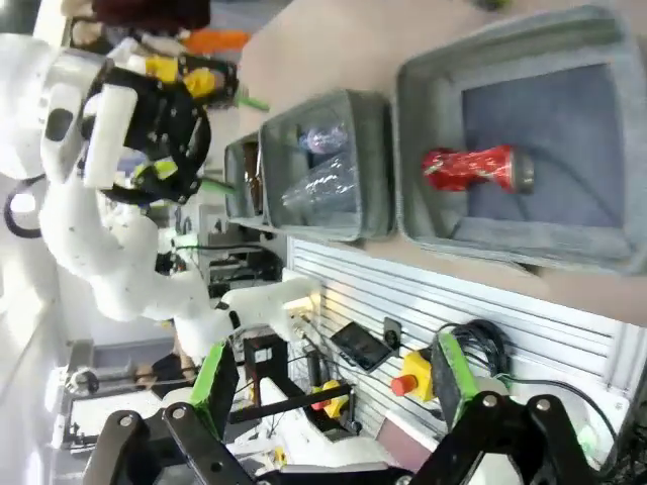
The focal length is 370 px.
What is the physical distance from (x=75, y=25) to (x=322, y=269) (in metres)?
2.325

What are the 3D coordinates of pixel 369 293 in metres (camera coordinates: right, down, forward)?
(0.106, 0.101, 0.850)

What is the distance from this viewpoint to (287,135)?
2.374 feet

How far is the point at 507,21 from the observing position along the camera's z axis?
0.256 metres

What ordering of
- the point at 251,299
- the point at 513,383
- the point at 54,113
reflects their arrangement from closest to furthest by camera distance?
the point at 54,113
the point at 513,383
the point at 251,299

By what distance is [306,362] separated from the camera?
103.8 centimetres

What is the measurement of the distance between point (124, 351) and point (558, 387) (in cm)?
544.1

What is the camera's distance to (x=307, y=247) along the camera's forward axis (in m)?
1.090

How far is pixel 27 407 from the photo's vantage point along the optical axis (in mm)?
2366

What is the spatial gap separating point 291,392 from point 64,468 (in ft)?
9.870

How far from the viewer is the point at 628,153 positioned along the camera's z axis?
242 millimetres

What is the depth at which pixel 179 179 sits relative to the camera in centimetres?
34.8

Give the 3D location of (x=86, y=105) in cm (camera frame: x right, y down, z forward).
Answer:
(-19.6, -12.0, 24.1)

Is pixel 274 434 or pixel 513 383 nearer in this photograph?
pixel 513 383

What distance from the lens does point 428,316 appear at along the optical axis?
691 mm

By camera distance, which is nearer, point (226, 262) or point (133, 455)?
point (133, 455)

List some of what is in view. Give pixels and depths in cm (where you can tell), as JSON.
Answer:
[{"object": "basket", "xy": [434, 232]}, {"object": "red can", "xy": [476, 166], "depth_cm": 35.5}]

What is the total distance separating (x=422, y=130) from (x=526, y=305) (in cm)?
31.3
